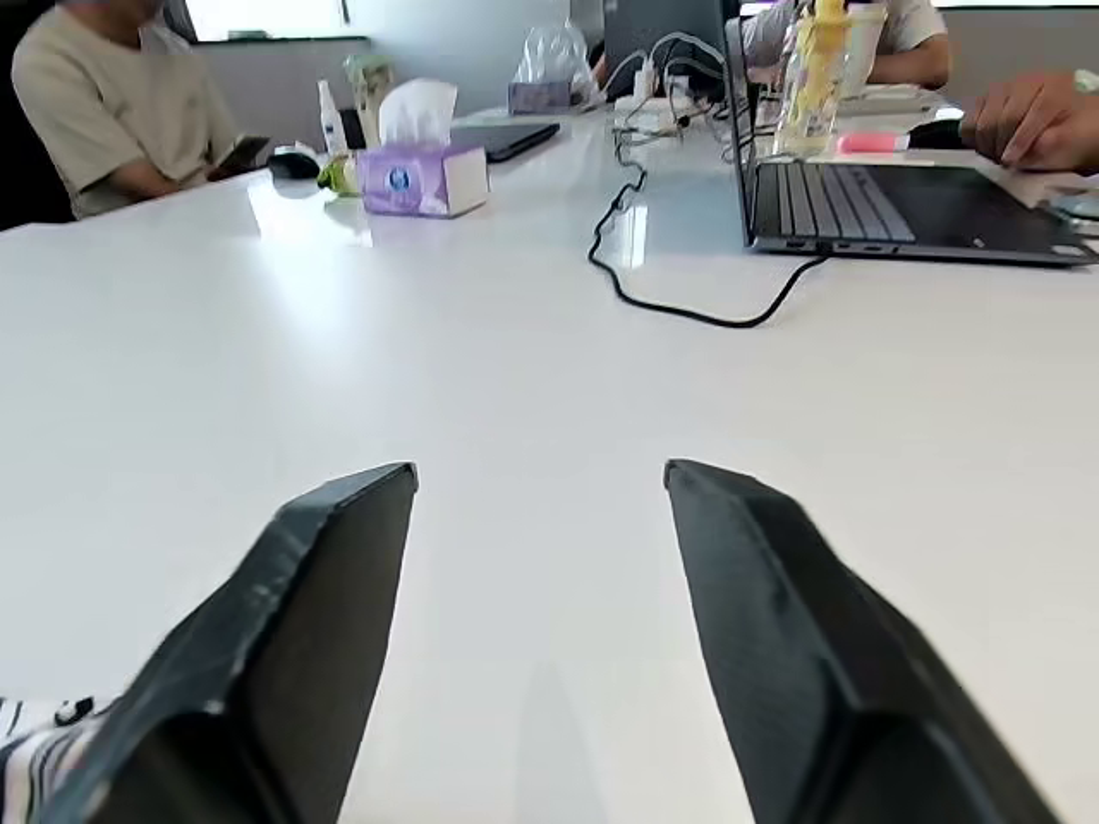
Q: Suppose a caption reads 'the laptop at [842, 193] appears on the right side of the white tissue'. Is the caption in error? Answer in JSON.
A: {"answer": "no"}
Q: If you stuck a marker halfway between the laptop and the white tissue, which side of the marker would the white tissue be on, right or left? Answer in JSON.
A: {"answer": "left"}
